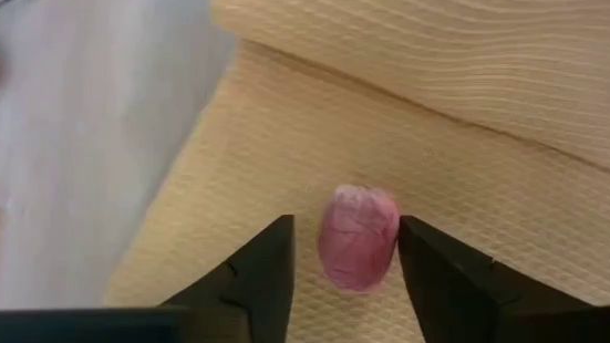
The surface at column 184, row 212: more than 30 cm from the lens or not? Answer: No
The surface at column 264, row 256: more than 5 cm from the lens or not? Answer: Yes
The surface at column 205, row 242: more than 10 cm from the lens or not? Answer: Yes
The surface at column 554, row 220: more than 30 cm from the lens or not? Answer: No
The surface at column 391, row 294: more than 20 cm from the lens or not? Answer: No
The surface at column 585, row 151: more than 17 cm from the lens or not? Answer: No
